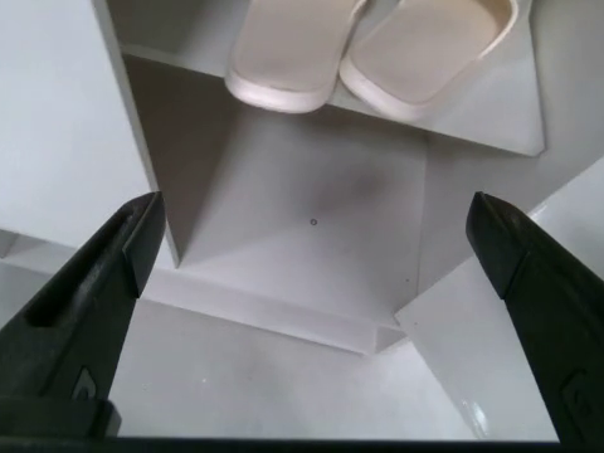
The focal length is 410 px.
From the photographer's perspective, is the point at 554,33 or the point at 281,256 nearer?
the point at 554,33

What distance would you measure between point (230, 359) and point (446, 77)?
42.3cm

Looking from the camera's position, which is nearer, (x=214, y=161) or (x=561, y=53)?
(x=561, y=53)

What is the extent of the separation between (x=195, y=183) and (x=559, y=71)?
377 millimetres

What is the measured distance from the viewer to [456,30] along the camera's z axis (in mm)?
308

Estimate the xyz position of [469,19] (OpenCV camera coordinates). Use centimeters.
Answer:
(12.7, -15.8, 31.4)

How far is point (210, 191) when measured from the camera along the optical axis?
49.5 cm

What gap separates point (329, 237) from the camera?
0.480 m

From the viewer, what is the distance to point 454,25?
1.018 ft

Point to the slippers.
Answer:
(368, 43)

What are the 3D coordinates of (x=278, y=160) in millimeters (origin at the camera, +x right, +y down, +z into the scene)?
(-30, -84, 521)

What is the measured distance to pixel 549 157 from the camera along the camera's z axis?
279 millimetres

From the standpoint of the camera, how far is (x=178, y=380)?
51.9 cm

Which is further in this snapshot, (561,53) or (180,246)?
(180,246)

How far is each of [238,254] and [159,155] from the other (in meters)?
0.166

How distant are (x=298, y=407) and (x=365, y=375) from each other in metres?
0.096

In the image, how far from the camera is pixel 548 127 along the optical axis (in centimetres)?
29.0

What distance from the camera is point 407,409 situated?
52.9 cm
